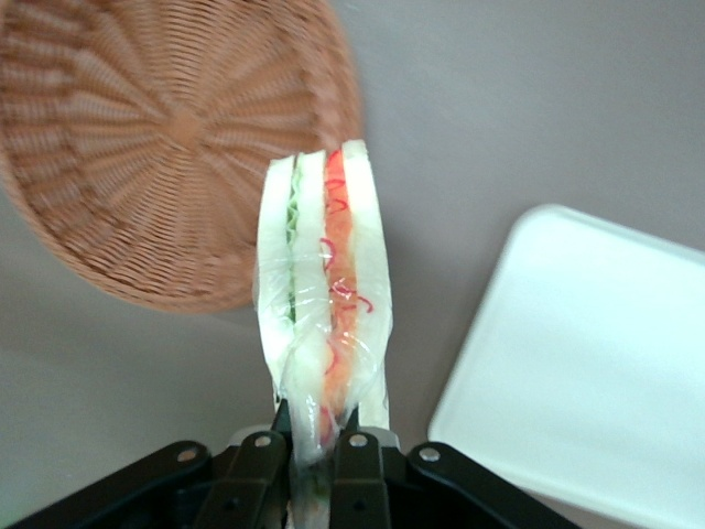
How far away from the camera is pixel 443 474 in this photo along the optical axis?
0.10m

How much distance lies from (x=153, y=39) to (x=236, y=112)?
0.09 metres

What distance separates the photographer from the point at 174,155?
0.37 metres

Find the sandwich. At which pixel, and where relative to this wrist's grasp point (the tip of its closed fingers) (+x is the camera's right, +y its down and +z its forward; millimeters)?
(323, 293), offset (1, -44, -17)

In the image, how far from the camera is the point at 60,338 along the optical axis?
435 mm

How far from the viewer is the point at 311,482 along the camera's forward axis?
0.396 ft

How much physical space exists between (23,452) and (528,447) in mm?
545

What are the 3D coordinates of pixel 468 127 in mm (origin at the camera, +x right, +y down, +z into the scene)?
(93, -118, 352)

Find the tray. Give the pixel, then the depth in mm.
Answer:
(595, 376), 395 mm

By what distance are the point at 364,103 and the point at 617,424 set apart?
1.244 feet

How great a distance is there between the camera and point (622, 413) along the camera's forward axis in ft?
1.32

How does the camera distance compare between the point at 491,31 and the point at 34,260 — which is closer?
the point at 491,31

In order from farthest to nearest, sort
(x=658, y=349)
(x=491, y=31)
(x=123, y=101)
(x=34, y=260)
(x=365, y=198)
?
(x=34, y=260) → (x=658, y=349) → (x=123, y=101) → (x=491, y=31) → (x=365, y=198)

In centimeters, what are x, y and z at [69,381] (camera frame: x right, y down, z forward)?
(-30.1, 11.8, 44.8)

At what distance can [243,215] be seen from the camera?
37.3 cm

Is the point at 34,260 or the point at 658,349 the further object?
the point at 34,260

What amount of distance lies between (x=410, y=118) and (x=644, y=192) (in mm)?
204

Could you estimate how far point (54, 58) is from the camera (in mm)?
343

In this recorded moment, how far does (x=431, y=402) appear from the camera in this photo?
41.9 centimetres
